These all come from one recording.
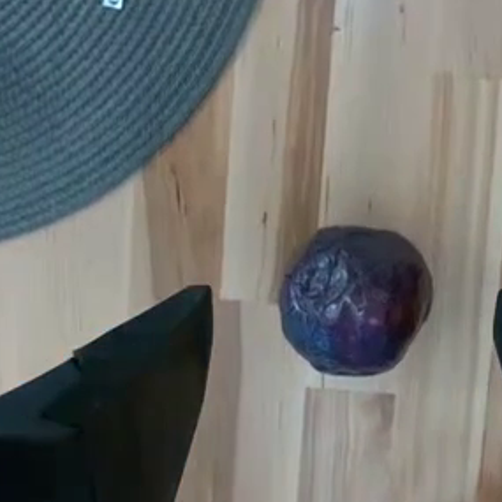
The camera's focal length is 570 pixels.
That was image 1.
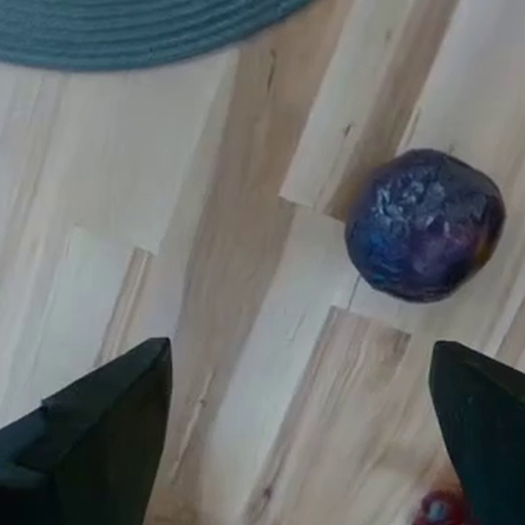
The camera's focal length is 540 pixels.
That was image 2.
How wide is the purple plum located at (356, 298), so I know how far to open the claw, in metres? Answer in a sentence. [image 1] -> The span of the purple plum located at (356, 298) from edge to edge is 0.062 metres.
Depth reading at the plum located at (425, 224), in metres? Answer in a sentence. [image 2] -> In camera coordinates, the plum located at (425, 224) has a depth of 0.208 metres.
